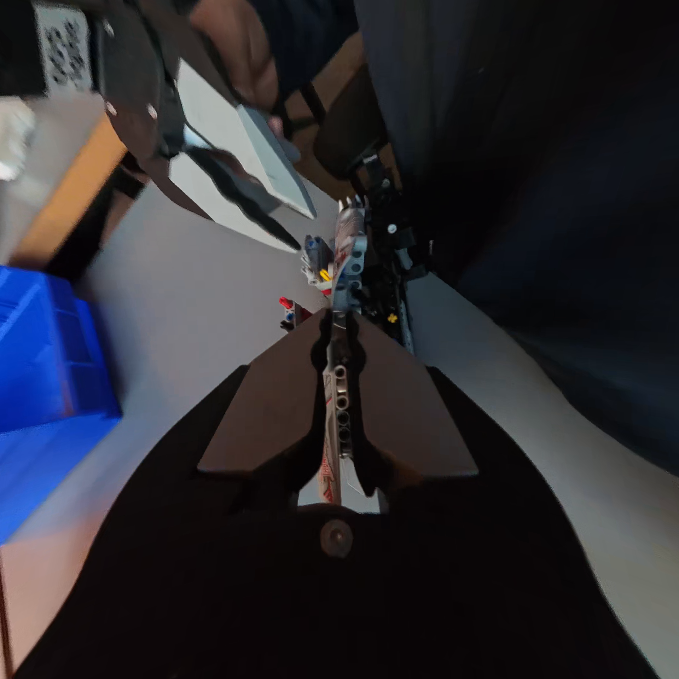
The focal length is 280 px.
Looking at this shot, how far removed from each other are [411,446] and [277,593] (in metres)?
0.040

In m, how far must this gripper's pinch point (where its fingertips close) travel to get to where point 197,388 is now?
0.190

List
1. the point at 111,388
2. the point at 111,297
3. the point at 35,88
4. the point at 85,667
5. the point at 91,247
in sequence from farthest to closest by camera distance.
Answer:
the point at 91,247 > the point at 111,297 > the point at 111,388 > the point at 35,88 > the point at 85,667

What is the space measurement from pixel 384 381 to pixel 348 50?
1.637 m

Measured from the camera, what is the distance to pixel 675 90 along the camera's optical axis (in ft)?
0.216

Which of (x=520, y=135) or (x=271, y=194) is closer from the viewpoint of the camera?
(x=520, y=135)

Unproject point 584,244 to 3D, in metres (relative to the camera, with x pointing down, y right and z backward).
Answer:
(-0.034, 0.088, -0.102)

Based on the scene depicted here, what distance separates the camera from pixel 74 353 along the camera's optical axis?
0.966ft

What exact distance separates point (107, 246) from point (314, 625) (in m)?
0.496

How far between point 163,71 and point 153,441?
292 millimetres

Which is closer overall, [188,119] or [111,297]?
[188,119]

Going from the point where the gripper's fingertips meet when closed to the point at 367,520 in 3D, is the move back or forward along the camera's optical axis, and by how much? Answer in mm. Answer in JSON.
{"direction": "back", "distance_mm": 100}

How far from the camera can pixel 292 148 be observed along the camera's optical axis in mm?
189

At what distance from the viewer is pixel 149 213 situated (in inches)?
14.19

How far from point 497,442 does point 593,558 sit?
13.9 centimetres

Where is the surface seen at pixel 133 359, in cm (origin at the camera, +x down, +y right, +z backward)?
(2.2, -23.0, -31.9)

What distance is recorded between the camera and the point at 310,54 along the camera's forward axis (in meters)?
0.224

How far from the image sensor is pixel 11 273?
31.5 centimetres

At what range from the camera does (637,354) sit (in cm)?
10.5

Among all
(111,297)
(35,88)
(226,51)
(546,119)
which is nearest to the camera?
(546,119)

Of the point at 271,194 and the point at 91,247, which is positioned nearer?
the point at 271,194

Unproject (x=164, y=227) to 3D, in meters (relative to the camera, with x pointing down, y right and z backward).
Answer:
(-0.135, -0.211, -0.343)

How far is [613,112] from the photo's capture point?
0.078 m

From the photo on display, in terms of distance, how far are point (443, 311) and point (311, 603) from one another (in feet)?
0.585

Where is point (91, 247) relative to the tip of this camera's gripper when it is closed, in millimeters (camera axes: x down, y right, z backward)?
(-116, -354, -256)

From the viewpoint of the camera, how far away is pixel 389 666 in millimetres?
38

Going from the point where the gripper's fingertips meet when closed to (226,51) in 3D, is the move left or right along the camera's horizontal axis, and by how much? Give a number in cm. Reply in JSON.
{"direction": "left", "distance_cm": 6.9}
